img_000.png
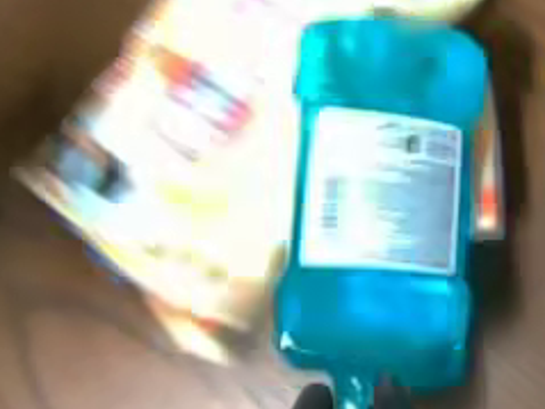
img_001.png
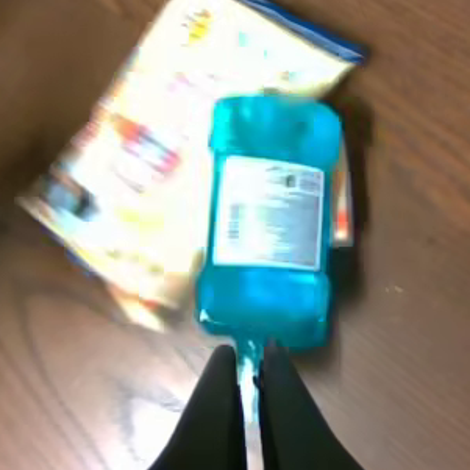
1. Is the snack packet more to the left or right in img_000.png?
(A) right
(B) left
(B)
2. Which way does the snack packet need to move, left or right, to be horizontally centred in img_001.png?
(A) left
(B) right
(B)
